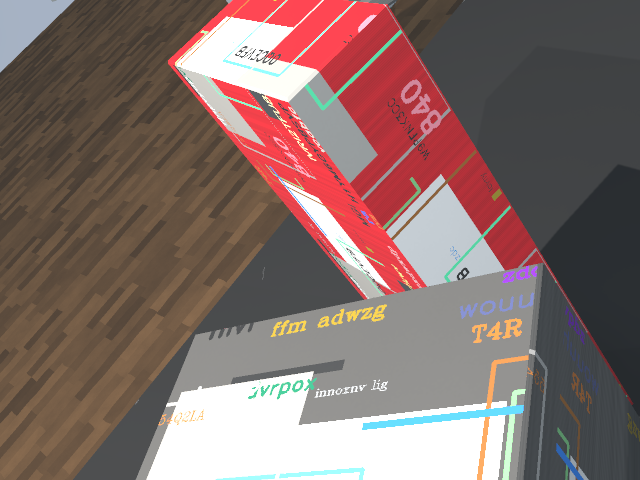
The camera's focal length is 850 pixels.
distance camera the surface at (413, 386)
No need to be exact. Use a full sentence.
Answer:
By my estimate, the surface at (413, 386) is 163 millimeters from the camera.
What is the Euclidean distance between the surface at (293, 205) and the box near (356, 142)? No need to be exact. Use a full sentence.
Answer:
The distance from the surface at (293, 205) to the box near (356, 142) is 91 millimeters.
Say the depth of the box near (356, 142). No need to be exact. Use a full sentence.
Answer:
In this image, the depth of the box near (356, 142) is roughly 230 millimeters.
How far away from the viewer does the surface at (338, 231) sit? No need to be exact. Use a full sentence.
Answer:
From the viewpoint of this photo, the surface at (338, 231) is 292 millimeters away.
